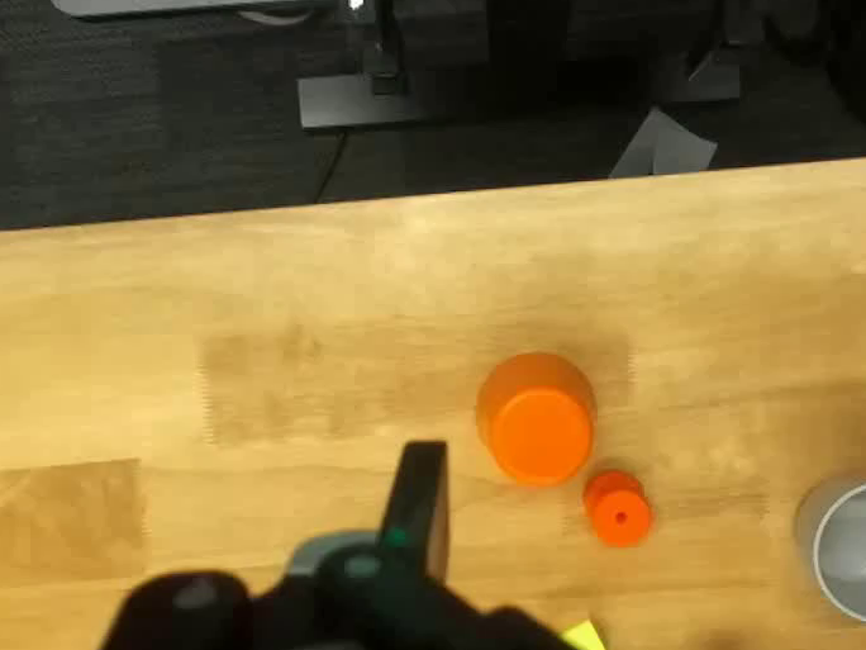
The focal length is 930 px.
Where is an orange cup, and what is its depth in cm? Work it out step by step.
Position in the image: (536, 398)
Edges: (477, 418), (593, 418)
Span in the image = 593 - 477 = 116 px
Physical span ≈ 6.9 cm
Depth = focal length × physical span / span in the image = 930 × 6.9 / 116 = 55.3 cm
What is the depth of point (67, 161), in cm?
134.5
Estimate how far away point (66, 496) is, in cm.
59.7
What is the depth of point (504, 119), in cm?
132.4
